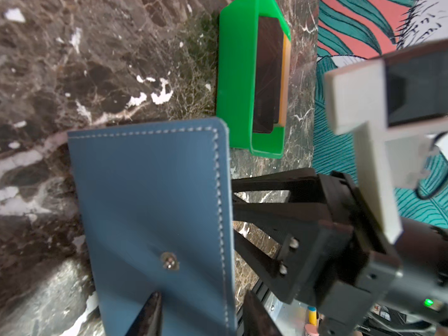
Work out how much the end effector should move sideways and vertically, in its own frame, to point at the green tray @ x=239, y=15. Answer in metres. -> The gripper should go 0.035 m right and 0.124 m up.
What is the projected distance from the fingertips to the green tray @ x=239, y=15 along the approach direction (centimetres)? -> 15.1 cm from the fingertips.
